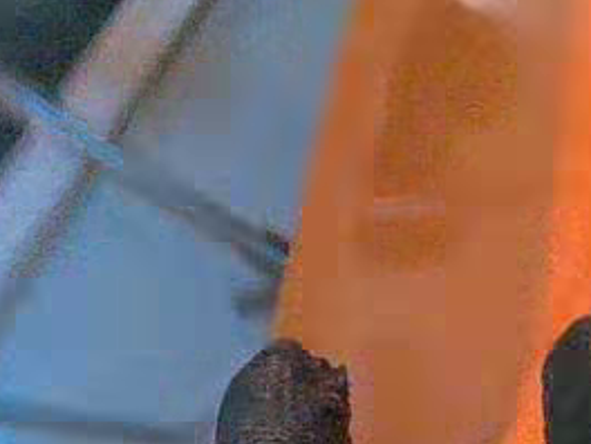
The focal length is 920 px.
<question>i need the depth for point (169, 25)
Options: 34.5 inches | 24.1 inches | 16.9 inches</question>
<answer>24.1 inches</answer>
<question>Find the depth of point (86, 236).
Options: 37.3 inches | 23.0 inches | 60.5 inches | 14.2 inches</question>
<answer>23.0 inches</answer>
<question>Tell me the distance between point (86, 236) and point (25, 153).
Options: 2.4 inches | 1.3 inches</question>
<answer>2.4 inches</answer>
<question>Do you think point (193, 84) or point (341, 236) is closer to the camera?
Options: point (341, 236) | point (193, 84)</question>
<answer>point (341, 236)</answer>
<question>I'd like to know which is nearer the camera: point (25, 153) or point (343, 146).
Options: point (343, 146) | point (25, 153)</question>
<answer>point (343, 146)</answer>
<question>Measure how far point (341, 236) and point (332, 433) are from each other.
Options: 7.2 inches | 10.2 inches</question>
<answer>10.2 inches</answer>
